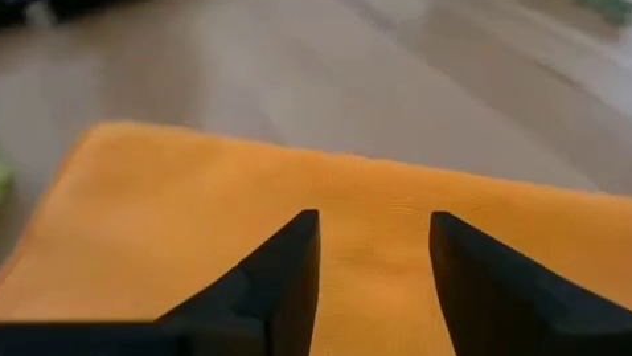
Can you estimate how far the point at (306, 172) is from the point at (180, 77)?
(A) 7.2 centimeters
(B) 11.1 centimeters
(B) 11.1 centimeters
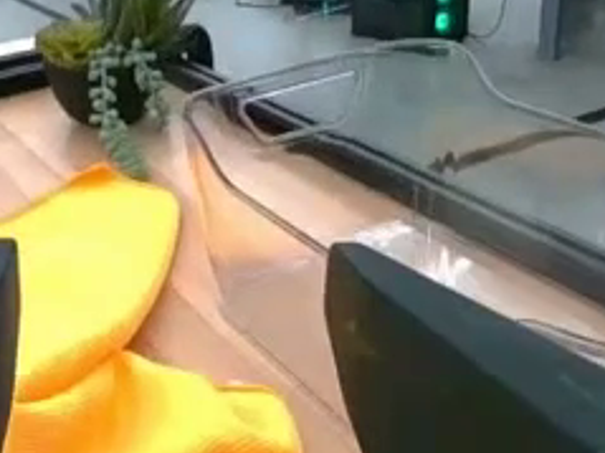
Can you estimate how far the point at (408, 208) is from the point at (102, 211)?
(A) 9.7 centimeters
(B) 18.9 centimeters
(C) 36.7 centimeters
(B) 18.9 centimeters
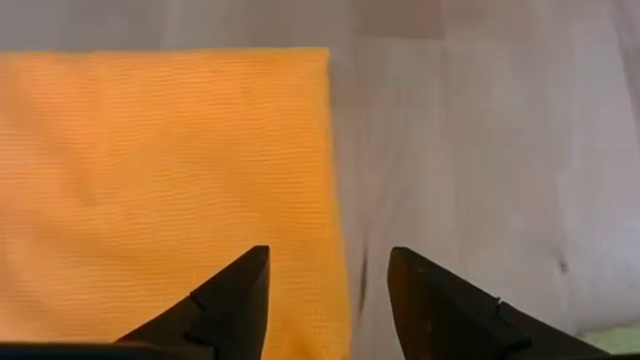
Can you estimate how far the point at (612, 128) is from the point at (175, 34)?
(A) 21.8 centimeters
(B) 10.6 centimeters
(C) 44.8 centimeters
(A) 21.8 centimeters
